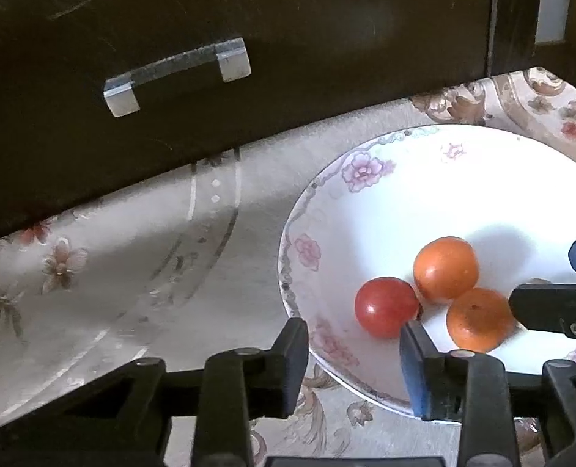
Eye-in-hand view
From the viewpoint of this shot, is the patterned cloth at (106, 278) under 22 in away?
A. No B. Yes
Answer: B. Yes
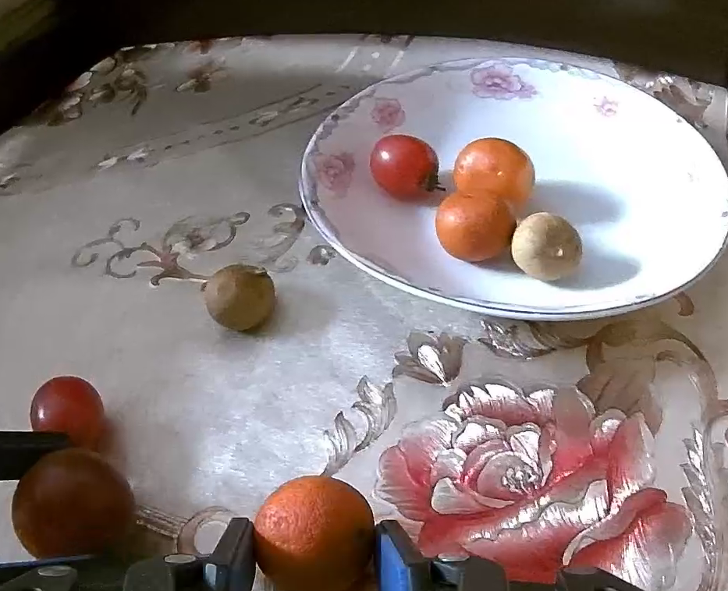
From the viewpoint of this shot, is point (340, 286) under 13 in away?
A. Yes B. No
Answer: A. Yes
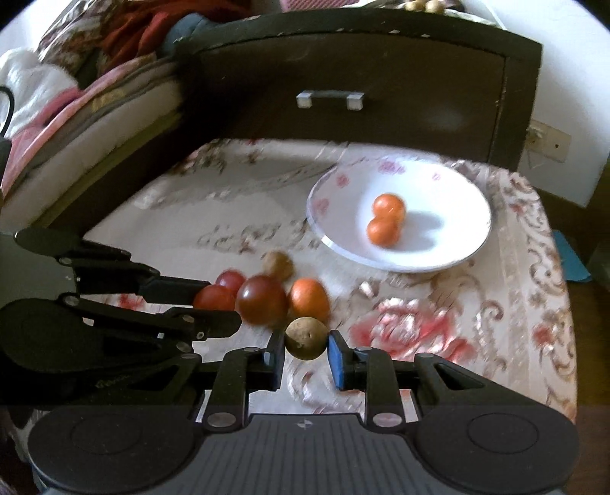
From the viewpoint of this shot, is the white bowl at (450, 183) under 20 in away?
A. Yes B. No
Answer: A. Yes
